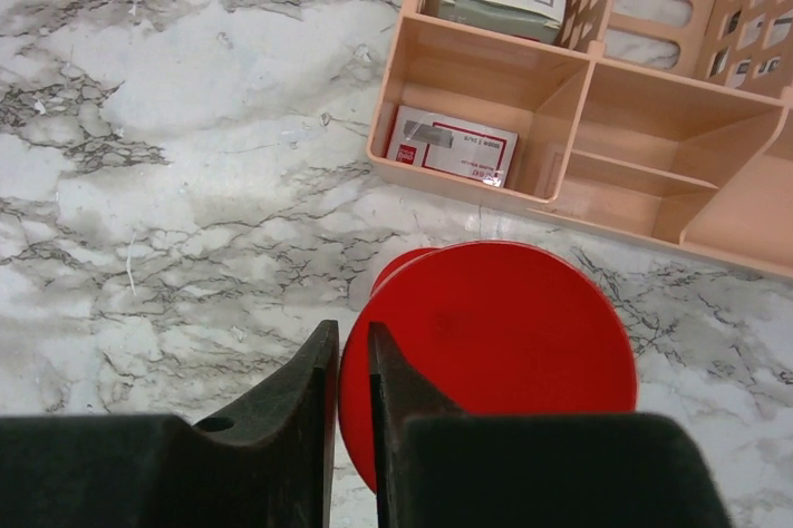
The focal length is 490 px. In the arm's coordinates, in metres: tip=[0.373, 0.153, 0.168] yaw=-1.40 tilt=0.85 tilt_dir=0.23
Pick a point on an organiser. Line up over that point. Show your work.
Organiser: at (680, 158)
Spot straight below the gripper: (383, 293)
Offset right in the picture ≈ 0.166 m
Offset up in the picture ≈ 0.076 m
Picture right, in the arm's axes = (cos(yaw), sin(yaw)) = (cos(-1.40), sin(-1.40)) = (0.170, -0.985)
Picture up, in the arm's axes = (-sin(yaw), cos(yaw)) = (0.985, 0.170)
Move = offset right × picture right + offset up × picture up = 0.166 × (0.170, -0.985) + 0.076 × (0.985, 0.170) = (0.103, -0.151) m
New position = tip + move = (0.373, 0.153) + (0.103, -0.151) = (0.476, 0.002) m
Length of the move = √(0.103² + (-0.151)²) = 0.183 m
Already lined up (within 0.02 m)? 0.183 ≥ 0.02, so no
